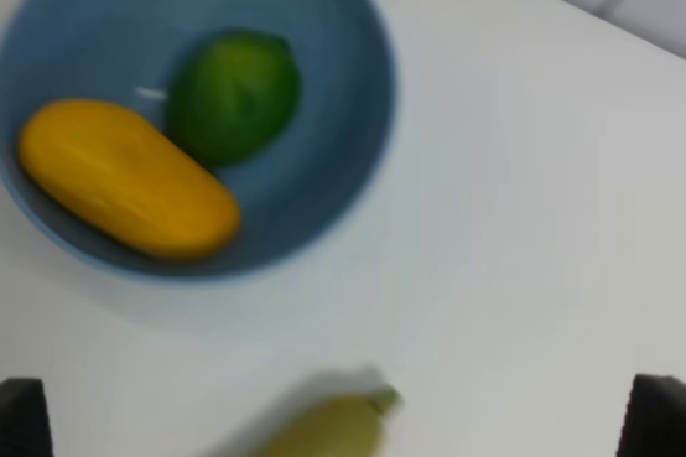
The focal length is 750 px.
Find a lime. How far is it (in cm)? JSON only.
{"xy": [235, 94], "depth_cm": 38.6}
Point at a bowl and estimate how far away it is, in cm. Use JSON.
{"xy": [105, 27], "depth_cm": 40.4}
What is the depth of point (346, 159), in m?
0.408
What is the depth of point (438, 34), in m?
0.468
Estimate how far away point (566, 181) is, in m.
0.455
